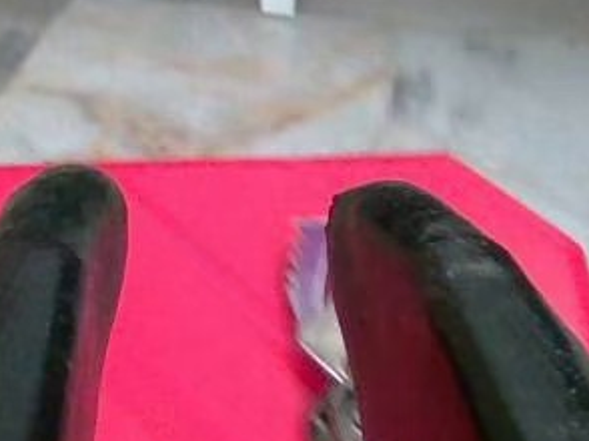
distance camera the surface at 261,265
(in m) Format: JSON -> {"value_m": 0.258}
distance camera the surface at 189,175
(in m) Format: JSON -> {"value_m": 0.276}
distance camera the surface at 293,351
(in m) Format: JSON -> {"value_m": 0.245}
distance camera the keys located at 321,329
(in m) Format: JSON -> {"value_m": 0.243}
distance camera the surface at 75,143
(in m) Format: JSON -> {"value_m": 0.808}
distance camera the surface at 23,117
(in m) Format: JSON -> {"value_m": 0.822}
